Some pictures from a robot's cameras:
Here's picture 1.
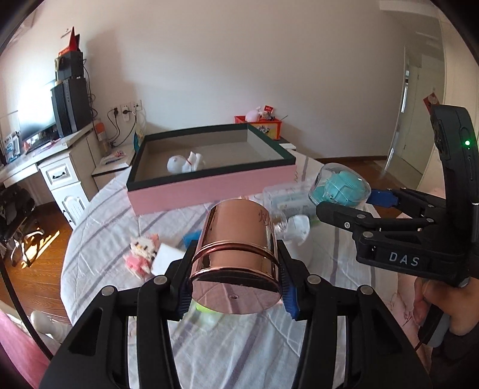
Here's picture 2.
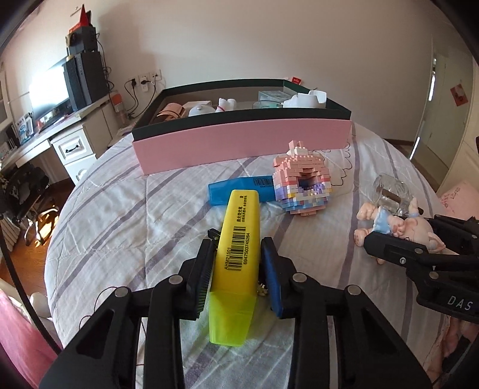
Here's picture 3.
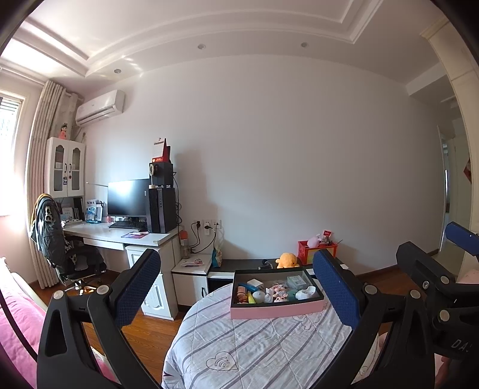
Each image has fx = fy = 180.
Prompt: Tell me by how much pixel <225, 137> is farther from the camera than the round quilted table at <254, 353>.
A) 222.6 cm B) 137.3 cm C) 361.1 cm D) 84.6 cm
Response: B

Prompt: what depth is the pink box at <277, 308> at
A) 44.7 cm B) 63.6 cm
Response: A

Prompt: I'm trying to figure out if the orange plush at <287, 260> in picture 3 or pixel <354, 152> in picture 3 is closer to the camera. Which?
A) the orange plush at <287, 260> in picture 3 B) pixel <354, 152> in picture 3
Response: A

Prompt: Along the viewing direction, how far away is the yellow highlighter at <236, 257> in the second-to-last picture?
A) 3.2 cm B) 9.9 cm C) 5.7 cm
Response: B

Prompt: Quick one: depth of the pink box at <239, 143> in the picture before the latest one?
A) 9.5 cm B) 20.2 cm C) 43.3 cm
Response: B

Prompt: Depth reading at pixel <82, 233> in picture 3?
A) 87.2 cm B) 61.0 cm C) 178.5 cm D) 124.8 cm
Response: D

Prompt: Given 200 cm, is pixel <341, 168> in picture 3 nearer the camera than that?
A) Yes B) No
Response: A

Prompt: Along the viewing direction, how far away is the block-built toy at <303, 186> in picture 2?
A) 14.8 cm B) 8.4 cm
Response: A

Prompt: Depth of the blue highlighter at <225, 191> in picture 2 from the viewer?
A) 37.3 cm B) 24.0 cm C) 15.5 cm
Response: C

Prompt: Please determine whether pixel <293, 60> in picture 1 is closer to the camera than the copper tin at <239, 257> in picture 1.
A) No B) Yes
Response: A

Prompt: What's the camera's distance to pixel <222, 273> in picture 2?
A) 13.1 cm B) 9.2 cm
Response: B

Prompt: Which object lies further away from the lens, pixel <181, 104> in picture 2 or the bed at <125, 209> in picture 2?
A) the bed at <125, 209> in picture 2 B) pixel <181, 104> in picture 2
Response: B

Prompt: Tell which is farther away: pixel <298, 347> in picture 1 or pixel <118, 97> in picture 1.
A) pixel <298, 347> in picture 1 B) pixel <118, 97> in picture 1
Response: B

